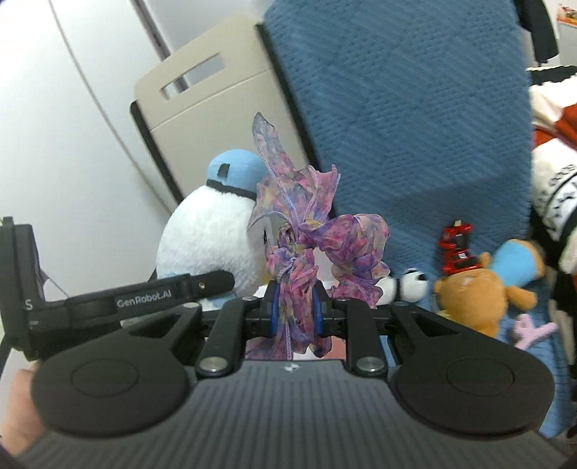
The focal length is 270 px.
> How far does point x=173, y=399 lie from the point of view of this shot in millimeters?
44 mm
> Can you tell how far point x=463, y=313 is from the camera in millimeters?
298 mm
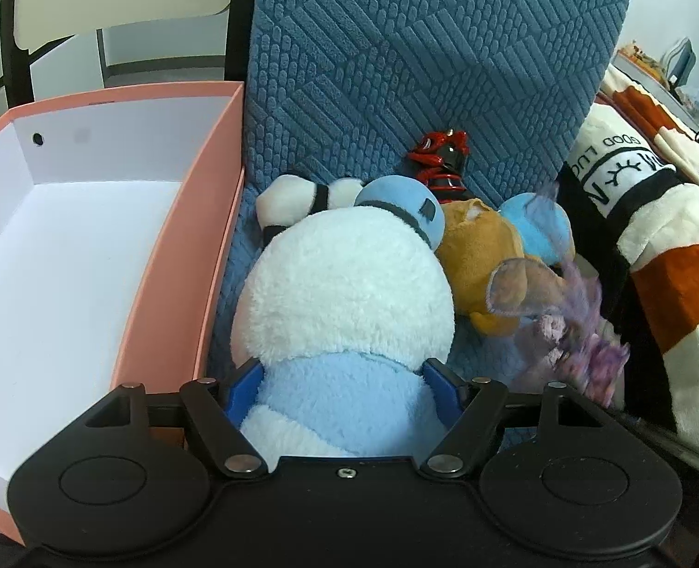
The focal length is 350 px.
> How far does point x=150, y=280 lie from the point of view of this shot in millimeters?
130 mm
> Can you tell how far point x=548, y=39 is from the camera in millimeters?
236 mm
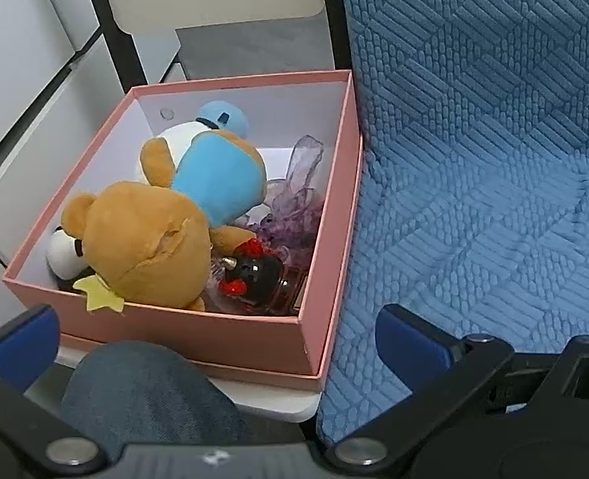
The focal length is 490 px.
> How far does point x=426, y=295 lie from the point of view of this shot in millimeters?
476 mm
> Can you tell how far point x=84, y=338 is from the camera in millimeters?
452 mm
